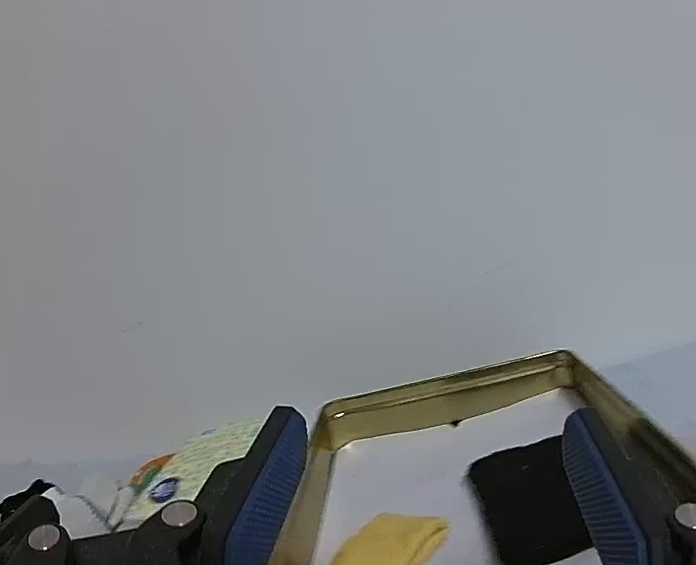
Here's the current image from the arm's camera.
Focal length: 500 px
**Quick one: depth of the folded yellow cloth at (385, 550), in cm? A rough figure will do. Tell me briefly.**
Estimated at 22 cm.

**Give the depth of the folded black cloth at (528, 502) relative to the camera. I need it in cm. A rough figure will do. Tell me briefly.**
23 cm from the camera.

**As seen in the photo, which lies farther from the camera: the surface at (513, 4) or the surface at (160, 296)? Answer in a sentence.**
The surface at (160, 296) is deeper.

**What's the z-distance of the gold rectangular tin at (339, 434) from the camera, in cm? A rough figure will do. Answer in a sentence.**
It's 34 cm away.

